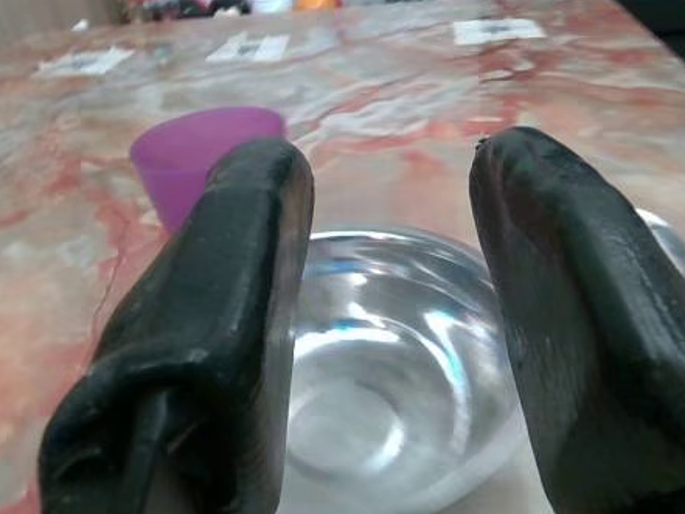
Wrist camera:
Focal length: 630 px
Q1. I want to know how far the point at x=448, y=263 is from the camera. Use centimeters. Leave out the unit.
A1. 25.3

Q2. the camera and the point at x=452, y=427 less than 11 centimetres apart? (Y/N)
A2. N

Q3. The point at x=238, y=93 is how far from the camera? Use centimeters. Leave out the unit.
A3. 62.1

